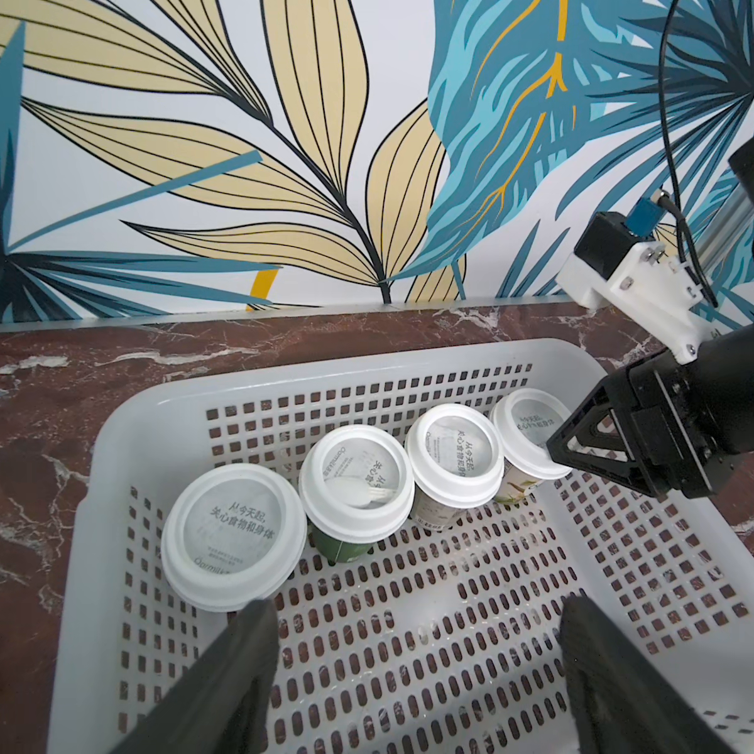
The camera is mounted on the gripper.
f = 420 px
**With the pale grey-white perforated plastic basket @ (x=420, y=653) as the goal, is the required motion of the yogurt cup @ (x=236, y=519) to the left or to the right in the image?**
Right.

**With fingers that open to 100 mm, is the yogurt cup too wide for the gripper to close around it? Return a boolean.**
False

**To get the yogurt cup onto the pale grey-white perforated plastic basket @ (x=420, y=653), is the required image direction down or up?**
Down.

